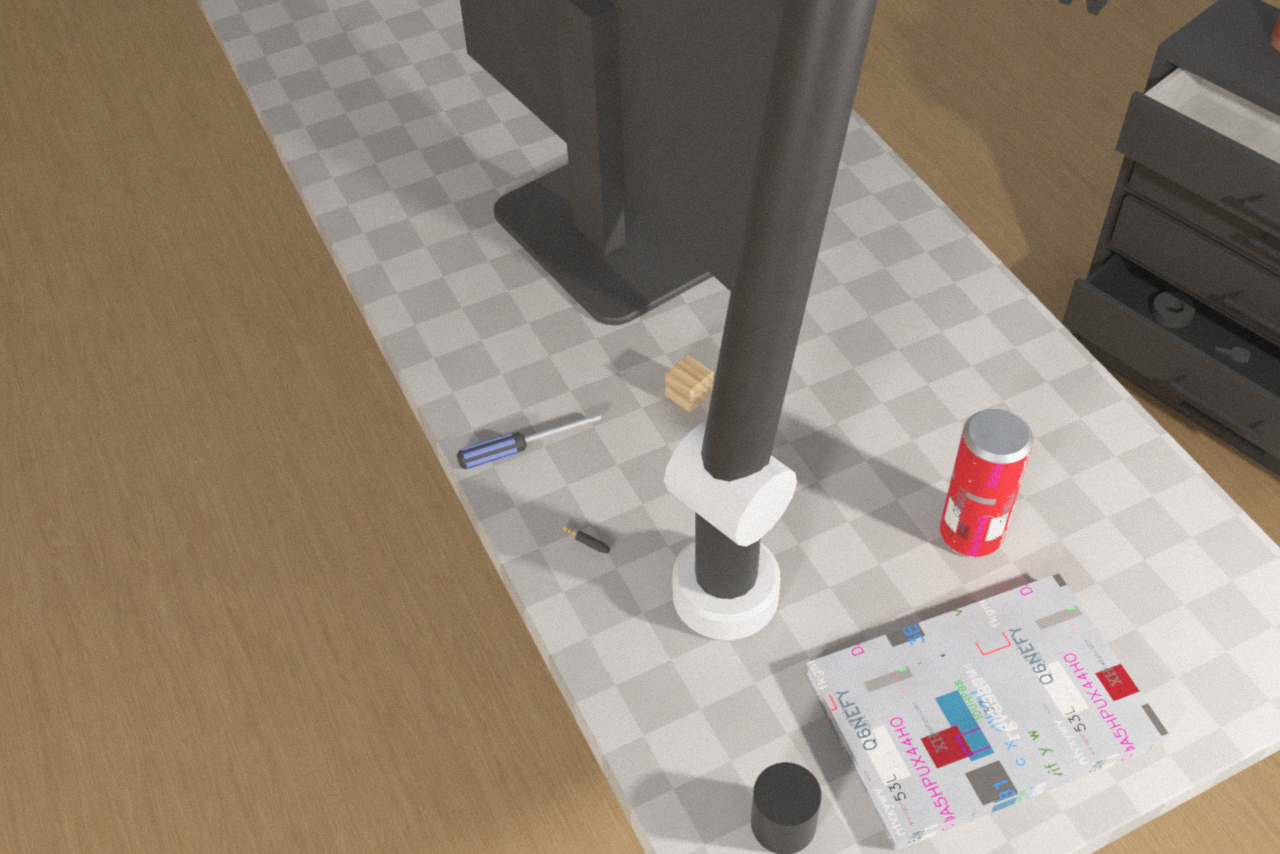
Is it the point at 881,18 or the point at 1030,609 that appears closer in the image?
the point at 1030,609

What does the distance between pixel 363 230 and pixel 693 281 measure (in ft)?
1.130

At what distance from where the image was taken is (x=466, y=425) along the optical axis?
125.7 cm

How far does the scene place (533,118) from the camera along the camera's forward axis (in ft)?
5.024

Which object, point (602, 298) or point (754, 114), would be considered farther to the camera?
point (602, 298)

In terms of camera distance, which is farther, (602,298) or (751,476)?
(602,298)

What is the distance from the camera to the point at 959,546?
114.5 cm

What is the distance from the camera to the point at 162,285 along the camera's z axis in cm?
258.8

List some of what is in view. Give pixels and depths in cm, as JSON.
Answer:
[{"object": "plug", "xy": [589, 540], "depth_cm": 116.4}, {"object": "screwdriver", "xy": [509, 445], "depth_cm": 122.0}]

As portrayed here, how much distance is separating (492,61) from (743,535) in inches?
26.64

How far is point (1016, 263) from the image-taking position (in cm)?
257.0

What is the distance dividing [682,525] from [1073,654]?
1.076 ft

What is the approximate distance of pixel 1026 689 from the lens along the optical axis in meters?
1.056

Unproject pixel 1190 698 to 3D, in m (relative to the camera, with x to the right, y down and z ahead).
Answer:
(0.419, 0.207, 1.068)

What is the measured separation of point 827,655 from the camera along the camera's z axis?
1.079m

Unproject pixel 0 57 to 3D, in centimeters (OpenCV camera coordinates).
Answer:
(-139.0, -80.3, 305.0)

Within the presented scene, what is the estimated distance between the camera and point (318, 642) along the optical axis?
2096 mm

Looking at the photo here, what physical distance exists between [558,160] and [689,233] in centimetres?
27.6
